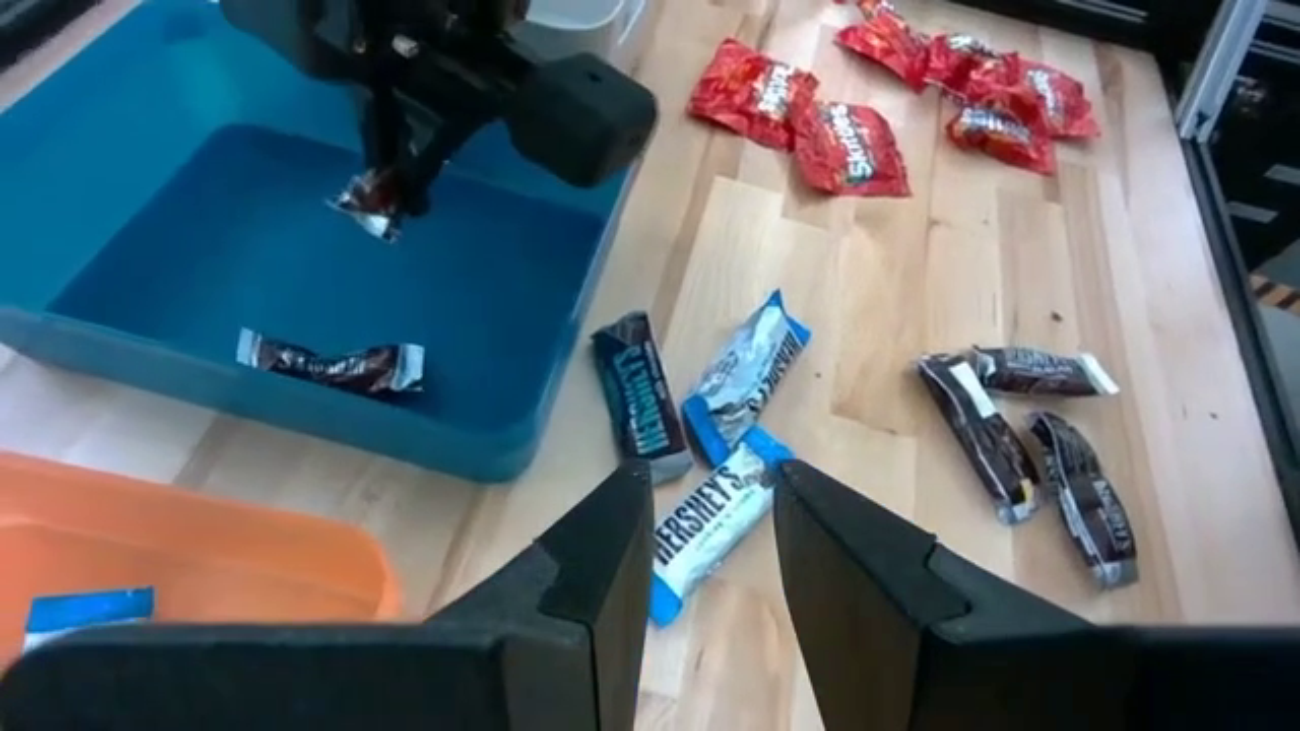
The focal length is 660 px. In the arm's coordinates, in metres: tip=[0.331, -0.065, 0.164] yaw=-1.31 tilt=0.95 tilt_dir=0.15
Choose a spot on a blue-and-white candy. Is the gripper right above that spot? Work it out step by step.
Blue-and-white candy: pixel (709, 522)
Where the gripper would land: (615, 669)
Offset right in the image ~ 0.035 m
Offset up in the image ~ 0.055 m
Image right, in the arm's axes = (cos(yaw), sin(yaw)) = (cos(-1.31), sin(-1.31)) = (0.258, -0.966)
Image up, in the arm's axes = (-sin(yaw), cos(yaw)) = (0.966, 0.258)
Move = offset right * image right + offset up * image up = 0.035 * (0.258, -0.966) + 0.055 * (0.966, 0.258) = (0.062, -0.020) m
New position = tip + move = (0.331, -0.065) + (0.062, -0.020) = (0.393, -0.085) m
Distance to move = sqrt(0.062**2 + (-0.020)**2) = 0.065 m
Lined up (within 0.02 m)? 0.065 >= 0.02, so no
